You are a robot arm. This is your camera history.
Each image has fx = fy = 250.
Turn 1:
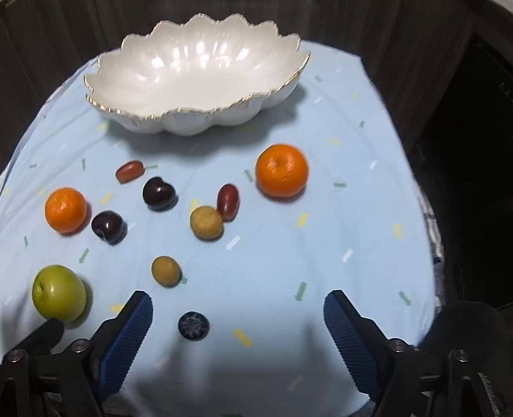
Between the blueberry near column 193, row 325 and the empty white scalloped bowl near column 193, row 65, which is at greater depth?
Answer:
the empty white scalloped bowl
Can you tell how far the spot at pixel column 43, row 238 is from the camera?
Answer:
approximately 19.4cm
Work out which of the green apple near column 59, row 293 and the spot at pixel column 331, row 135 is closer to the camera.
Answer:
the green apple near column 59, row 293
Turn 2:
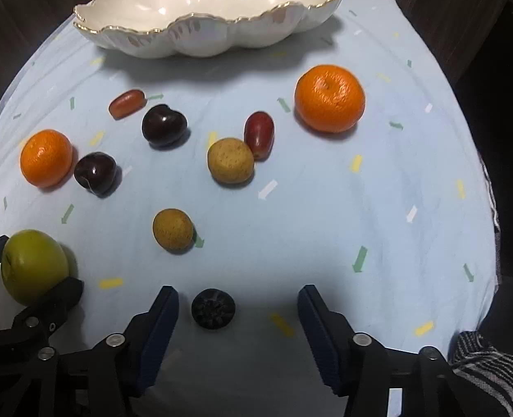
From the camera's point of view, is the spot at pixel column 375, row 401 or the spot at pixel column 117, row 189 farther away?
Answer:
the spot at pixel column 117, row 189
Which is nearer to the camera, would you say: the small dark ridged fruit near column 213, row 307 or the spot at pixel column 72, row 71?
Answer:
the small dark ridged fruit near column 213, row 307
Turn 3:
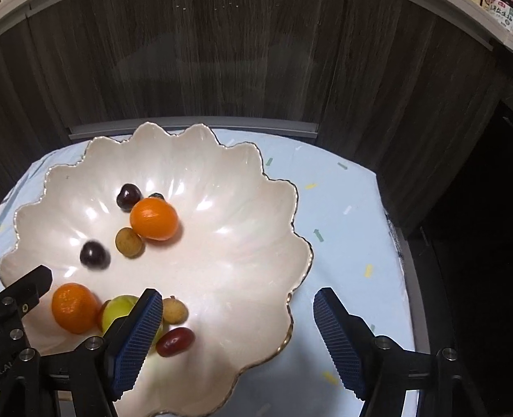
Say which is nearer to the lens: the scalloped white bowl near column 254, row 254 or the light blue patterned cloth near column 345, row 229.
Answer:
the scalloped white bowl
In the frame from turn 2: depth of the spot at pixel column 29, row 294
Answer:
approximately 9.1cm
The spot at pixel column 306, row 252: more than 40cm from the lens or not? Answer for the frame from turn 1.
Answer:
no
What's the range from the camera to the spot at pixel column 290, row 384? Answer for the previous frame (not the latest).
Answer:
approximately 11.1cm
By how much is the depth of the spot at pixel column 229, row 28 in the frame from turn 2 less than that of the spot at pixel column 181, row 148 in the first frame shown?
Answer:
12.4cm
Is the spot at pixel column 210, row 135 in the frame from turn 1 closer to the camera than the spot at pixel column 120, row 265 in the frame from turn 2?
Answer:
no
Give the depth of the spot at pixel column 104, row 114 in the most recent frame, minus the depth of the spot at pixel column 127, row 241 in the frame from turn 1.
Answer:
25.4cm
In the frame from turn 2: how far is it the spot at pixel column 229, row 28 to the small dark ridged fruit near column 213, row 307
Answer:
approximately 17.1cm
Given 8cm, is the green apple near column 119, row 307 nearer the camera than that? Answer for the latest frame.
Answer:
no
